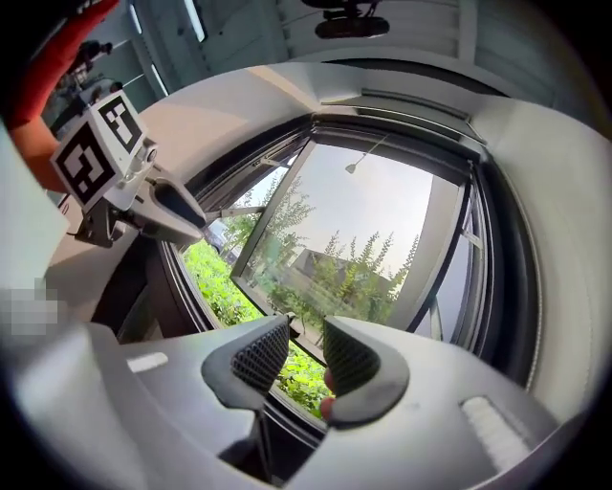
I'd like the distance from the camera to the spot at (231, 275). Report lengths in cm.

Somewhere near 62.6 cm.

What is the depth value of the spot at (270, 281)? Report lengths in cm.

That's 57.5 cm.

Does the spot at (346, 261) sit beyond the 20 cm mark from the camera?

Yes.

